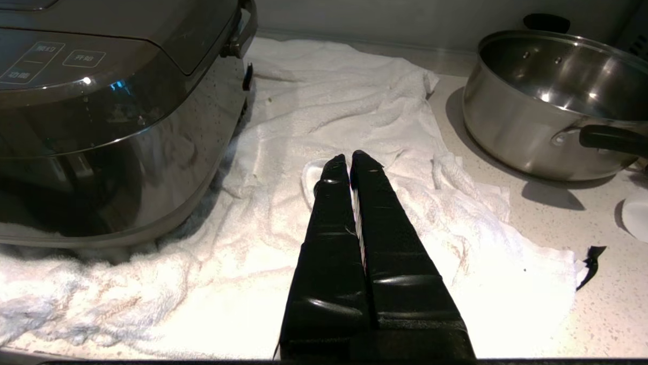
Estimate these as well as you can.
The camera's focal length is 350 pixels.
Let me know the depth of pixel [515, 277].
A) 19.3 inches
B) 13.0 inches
B)
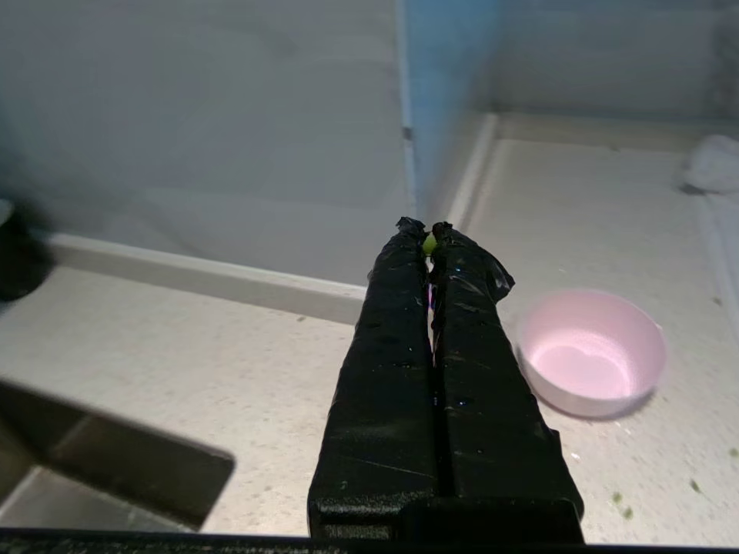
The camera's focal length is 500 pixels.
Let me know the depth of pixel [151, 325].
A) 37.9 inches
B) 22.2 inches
B)
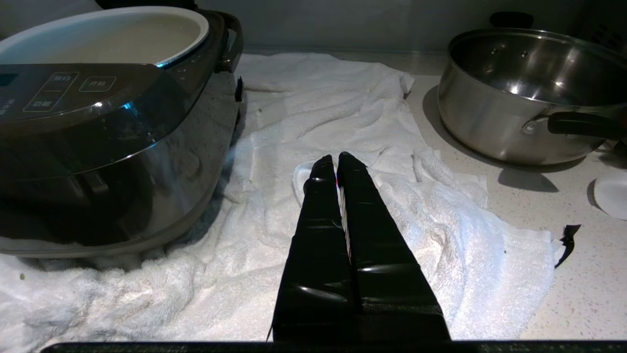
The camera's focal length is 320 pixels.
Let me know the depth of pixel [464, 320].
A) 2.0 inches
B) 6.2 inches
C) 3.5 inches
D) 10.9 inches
D)
